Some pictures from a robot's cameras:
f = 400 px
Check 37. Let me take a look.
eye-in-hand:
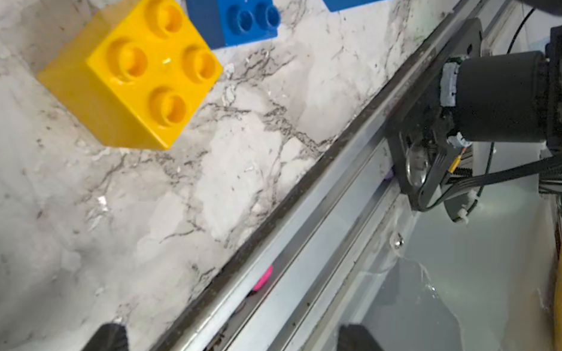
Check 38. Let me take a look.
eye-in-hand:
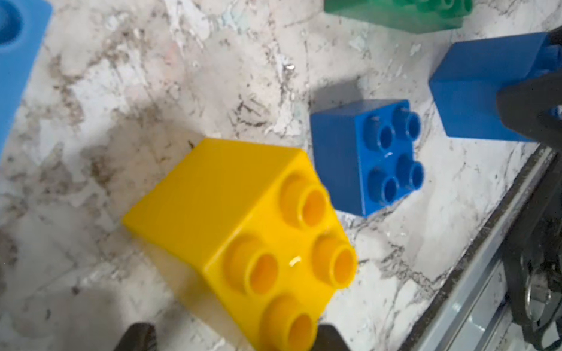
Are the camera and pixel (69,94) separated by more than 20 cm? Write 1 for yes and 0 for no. 0
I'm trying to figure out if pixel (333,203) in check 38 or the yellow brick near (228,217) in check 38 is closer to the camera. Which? yellow brick near (228,217) in check 38
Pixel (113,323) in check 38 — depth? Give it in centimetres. 10.4
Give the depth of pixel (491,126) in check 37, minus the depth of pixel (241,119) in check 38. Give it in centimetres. 17.1
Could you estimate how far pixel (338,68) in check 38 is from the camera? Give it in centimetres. 15.4
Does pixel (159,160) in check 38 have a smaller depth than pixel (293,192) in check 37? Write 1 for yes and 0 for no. 1
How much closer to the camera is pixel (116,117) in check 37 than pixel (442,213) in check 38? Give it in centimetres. 10.9
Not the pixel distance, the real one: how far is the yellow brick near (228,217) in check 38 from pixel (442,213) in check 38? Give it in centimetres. 16.5
